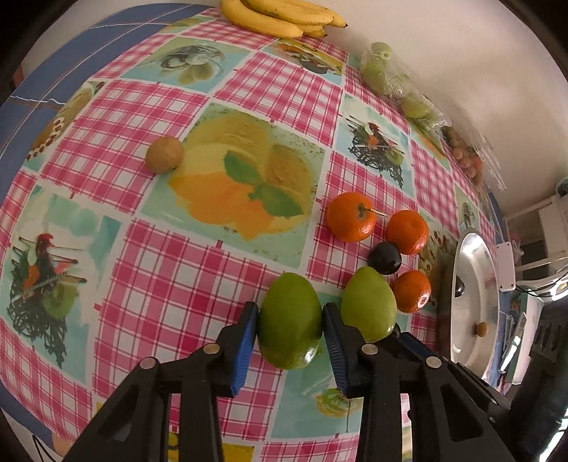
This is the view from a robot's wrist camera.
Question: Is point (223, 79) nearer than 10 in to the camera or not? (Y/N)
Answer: Y

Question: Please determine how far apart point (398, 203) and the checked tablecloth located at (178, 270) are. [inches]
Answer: 8.3 in

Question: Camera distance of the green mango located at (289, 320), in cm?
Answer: 10.5 cm

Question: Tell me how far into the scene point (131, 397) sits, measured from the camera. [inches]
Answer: 1.8 in

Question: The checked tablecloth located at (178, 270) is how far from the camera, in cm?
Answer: 11.8 cm

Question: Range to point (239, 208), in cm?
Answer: 14.1 cm

